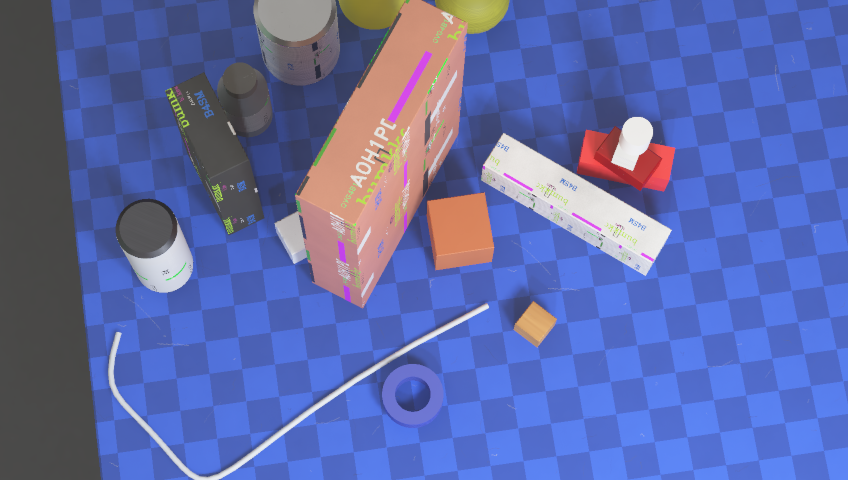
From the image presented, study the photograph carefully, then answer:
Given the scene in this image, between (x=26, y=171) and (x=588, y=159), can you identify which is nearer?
(x=588, y=159)

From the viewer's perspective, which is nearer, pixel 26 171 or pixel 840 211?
pixel 840 211

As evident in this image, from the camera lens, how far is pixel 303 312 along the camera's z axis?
1.755m

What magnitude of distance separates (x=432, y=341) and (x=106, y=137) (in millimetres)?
362

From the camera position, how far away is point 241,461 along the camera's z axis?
171.4cm

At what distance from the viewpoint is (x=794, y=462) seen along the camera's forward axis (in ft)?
5.656

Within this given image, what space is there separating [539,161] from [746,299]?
23.0cm

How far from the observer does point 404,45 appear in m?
1.519

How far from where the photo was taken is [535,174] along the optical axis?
1.740 metres

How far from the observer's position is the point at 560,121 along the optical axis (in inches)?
71.07

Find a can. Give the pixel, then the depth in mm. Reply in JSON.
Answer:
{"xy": [298, 38], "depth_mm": 1707}

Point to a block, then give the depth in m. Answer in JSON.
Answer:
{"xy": [460, 231], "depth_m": 1.722}

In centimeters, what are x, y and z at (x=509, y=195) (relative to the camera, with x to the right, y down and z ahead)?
(7.9, -4.1, 178.1)

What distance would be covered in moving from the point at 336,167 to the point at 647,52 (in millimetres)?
451

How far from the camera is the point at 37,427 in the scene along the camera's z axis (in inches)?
92.30

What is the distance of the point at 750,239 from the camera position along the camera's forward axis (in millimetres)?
1777

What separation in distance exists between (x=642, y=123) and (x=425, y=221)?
229 millimetres

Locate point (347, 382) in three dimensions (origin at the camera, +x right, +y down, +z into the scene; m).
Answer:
(-0.069, 0.129, 1.735)
